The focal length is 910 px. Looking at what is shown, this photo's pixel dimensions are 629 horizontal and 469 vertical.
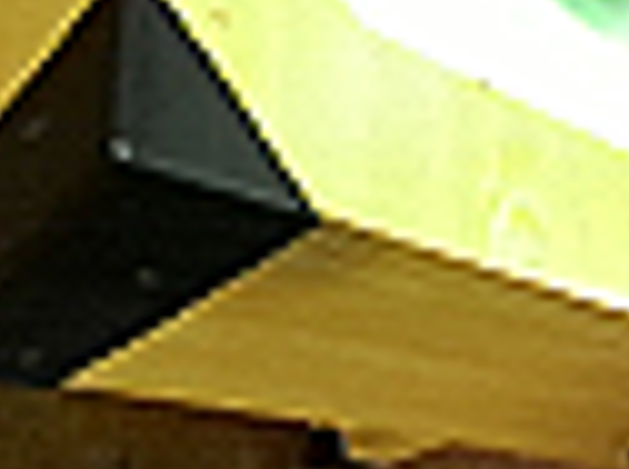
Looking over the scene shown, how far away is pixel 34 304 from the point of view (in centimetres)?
21.6

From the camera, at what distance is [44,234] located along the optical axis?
0.619 feet

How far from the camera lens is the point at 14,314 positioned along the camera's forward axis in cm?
22.0

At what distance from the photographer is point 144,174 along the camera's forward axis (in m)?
0.172

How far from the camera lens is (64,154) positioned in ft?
0.606

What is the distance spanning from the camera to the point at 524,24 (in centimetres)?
34.5

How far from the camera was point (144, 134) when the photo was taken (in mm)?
172
